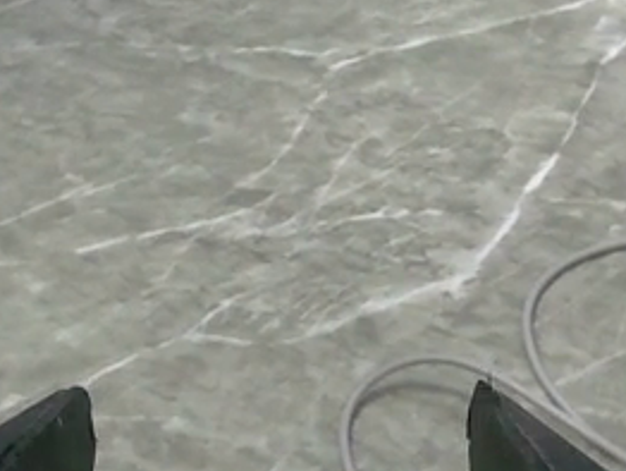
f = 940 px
<question>Measure how much further back point (37, 147) is relative to point (290, 448).
[A] 30 centimeters
[B] 91 centimeters
[C] 52 centimeters
[D] 17 centimeters</question>
<answer>D</answer>
<question>Measure how much further back point (173, 20) is relative to point (264, 154).
[A] 12 centimeters
[B] 7 centimeters</question>
<answer>A</answer>
<question>Measure how much further back point (385, 252) is relative to point (610, 381).
[A] 70 centimeters
[B] 7 centimeters
[C] 15 centimeters
[D] 32 centimeters</question>
<answer>B</answer>
<question>Estimate the camera's range to point (541, 225).
[A] 41 centimeters
[B] 67 centimeters</question>
<answer>A</answer>
